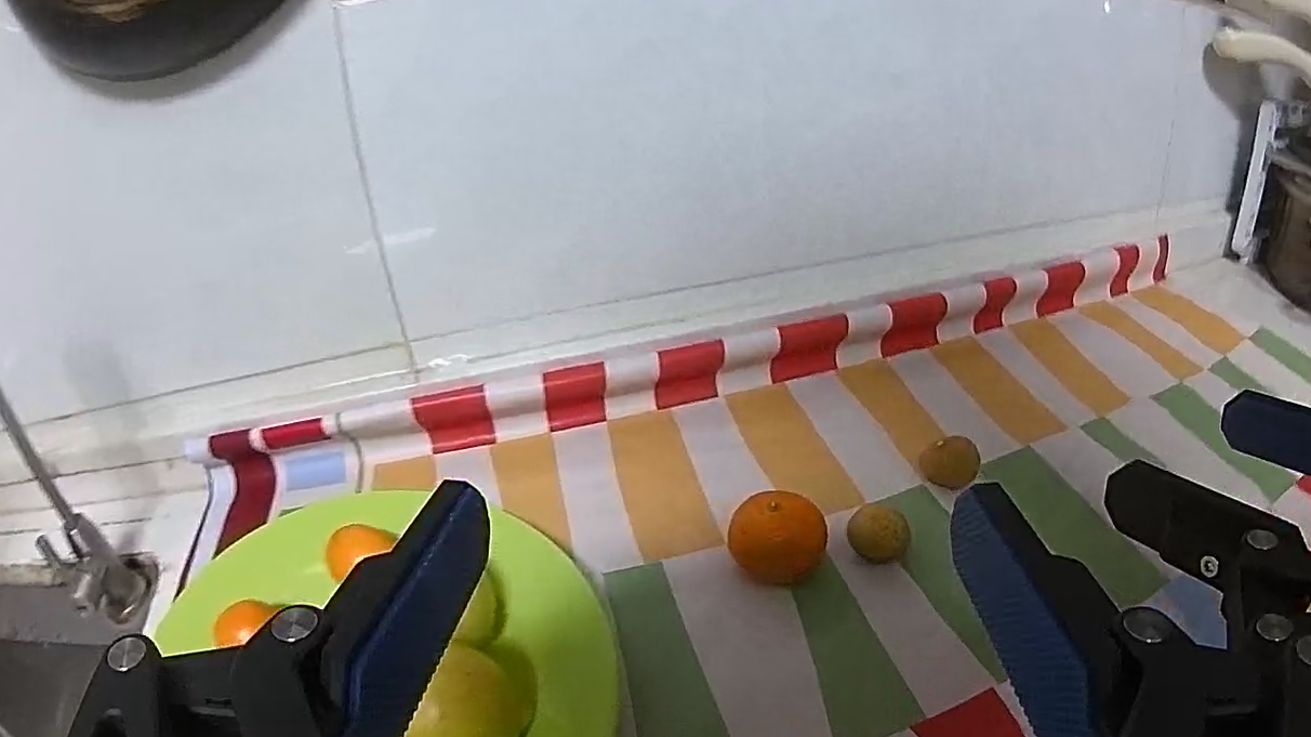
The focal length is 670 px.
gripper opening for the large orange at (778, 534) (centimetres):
4.1
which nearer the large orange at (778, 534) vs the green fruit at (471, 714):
green fruit
